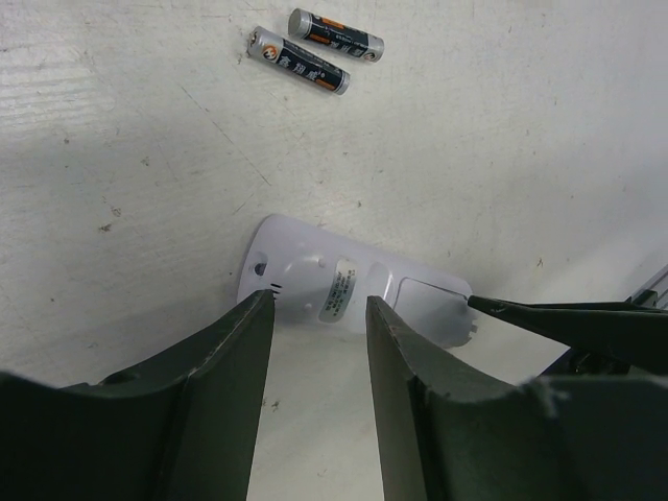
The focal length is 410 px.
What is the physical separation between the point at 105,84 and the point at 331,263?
0.10 meters

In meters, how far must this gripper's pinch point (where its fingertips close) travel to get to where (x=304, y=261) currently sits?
0.02

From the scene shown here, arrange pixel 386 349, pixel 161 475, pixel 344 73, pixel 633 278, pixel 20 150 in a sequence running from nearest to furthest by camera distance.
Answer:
pixel 161 475 → pixel 386 349 → pixel 20 150 → pixel 344 73 → pixel 633 278

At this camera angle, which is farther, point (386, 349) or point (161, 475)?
point (386, 349)

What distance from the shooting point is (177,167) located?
0.471 feet

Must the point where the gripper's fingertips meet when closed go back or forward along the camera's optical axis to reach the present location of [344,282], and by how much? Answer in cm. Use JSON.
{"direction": "forward", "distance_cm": 2.1}

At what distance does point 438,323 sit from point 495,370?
127 millimetres

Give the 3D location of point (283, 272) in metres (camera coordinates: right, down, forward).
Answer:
(-0.018, 0.007, 0.157)

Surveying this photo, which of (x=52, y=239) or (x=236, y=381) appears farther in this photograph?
(x=52, y=239)

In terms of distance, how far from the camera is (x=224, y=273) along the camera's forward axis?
16.2cm

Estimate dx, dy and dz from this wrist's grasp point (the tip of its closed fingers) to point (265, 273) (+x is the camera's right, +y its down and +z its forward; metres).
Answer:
(-0.020, -0.010, 0.006)

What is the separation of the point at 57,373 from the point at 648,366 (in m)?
0.20

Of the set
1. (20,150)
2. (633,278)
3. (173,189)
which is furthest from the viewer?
(633,278)

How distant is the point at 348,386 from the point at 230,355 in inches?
5.34

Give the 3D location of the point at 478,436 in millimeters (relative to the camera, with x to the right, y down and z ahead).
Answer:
(16, 20, 45)

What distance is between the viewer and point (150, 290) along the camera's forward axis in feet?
0.48

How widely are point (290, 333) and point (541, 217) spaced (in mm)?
214

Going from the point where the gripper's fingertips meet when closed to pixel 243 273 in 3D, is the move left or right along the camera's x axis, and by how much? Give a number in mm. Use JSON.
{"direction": "left", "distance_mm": 30}

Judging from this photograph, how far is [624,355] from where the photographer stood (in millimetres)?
145

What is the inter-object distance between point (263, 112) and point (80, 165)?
6.6 cm

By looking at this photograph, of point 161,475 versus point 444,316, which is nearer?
point 161,475

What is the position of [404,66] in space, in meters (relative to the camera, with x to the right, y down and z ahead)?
(0.035, -0.090, 0.195)

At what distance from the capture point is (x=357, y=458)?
231 millimetres

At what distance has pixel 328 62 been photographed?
16.2cm

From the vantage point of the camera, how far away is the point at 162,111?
13.7 cm

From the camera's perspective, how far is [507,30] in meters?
0.23

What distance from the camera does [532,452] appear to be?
0.109 feet
